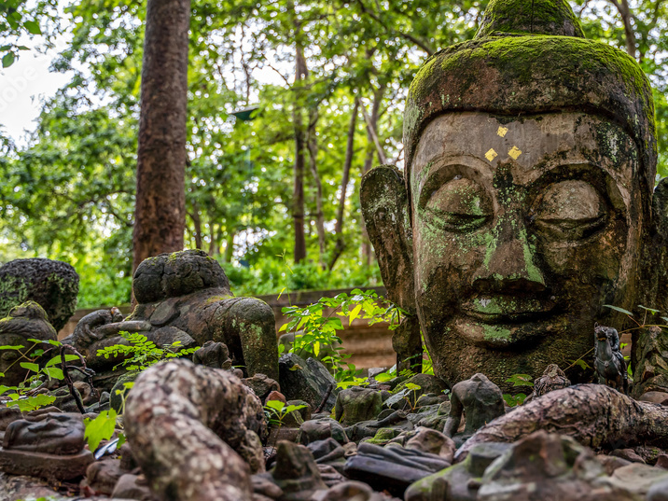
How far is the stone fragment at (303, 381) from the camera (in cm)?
352.1
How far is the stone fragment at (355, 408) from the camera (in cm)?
310.0
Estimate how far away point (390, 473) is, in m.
2.08
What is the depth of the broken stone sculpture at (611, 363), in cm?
276.4
